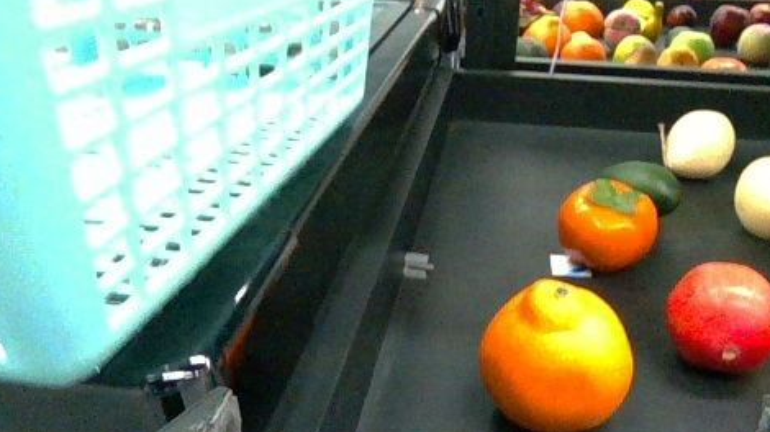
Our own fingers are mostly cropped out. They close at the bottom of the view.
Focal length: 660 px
Input: Based on this wrist cam shot, is the orange seen at (556, 354) left of where the TCP is now? Answer yes or no.
Output: no
Input: Question for the scene: gripper goes 10 cm ahead in its facing direction — is the orange seen at (556, 354) still beyond it? Answer yes or no.
Output: yes
